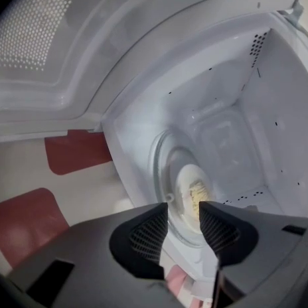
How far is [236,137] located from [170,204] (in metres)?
0.267

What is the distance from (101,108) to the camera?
0.090 m

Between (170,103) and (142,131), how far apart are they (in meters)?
0.069

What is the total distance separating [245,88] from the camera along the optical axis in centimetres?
10.8

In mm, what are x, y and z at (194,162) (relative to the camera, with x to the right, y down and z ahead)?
(103, 22, 239)

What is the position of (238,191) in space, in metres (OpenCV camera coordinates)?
(0.268, 0.129, 0.242)

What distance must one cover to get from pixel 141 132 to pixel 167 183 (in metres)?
0.078

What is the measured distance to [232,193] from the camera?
255 mm

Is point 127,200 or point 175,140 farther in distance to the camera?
point 175,140

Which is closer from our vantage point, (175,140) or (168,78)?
(168,78)

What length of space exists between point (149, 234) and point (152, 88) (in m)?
0.123

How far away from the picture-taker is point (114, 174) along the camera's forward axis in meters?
0.141

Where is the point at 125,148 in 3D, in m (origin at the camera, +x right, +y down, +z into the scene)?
(-0.032, -0.005, 0.114)

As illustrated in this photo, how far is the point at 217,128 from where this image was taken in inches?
10.05

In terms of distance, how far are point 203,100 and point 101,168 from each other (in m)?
0.226

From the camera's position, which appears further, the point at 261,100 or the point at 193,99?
the point at 193,99

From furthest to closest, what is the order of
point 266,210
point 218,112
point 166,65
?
point 218,112, point 266,210, point 166,65

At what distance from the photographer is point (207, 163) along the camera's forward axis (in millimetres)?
294

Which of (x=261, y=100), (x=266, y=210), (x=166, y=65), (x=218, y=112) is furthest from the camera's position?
(x=218, y=112)

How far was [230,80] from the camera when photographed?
0.100 m

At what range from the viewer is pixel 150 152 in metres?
0.138

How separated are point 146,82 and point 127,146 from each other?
2.73 inches

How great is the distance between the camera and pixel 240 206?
195 mm
